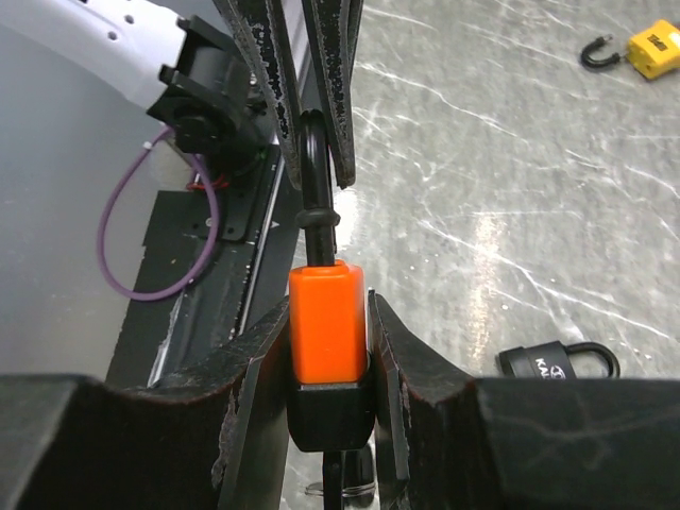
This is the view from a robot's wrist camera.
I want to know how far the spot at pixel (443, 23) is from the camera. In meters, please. From the viewpoint of this photo, the spot at pixel (443, 23) is 0.480 meters away.
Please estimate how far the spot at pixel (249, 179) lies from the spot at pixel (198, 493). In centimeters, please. The spot at pixel (198, 493) lies at a distance from the spot at pixel (249, 179) of about 41.0 centimeters.
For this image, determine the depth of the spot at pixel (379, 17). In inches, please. In this image, the depth of the spot at pixel (379, 17) is roughly 19.6 inches.
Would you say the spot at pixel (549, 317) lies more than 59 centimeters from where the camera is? no
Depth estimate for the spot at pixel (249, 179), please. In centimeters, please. The depth of the spot at pixel (249, 179) is 44.3 centimeters.
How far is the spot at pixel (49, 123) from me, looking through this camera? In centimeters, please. The estimated depth of the spot at pixel (49, 123) from the camera is 51.8 centimeters.
